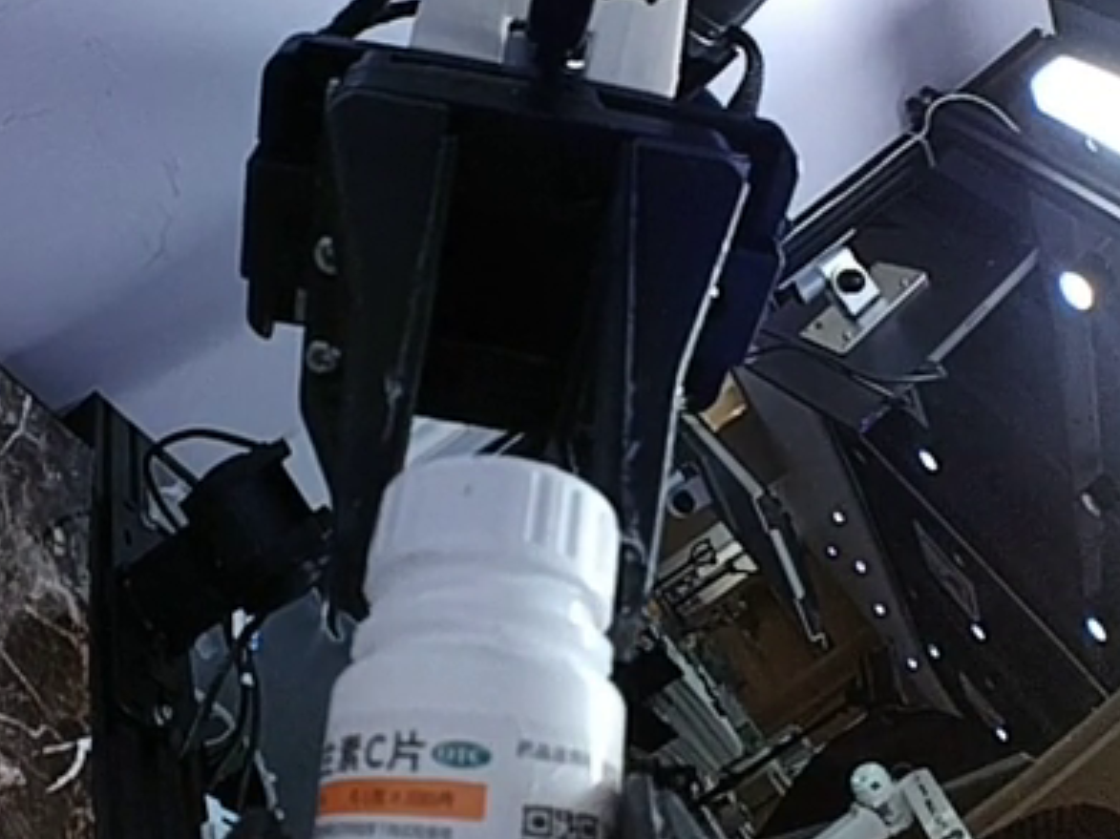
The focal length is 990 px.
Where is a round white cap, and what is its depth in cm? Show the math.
Pixel: (494, 511)
Edges: (379, 520), (618, 550)
Span in the image = √((618 - 379)² + (550 - 520)²) = 241 px
Actual span ≈ 2.7 cm
Distance = focal length × actual span / span in the image = 990 × 2.7 / 241 = 11.1 cm
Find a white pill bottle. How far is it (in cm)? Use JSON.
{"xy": [474, 734], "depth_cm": 8.7}
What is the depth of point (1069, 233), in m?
0.671
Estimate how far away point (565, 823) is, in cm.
8.4
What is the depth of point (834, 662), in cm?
451.8
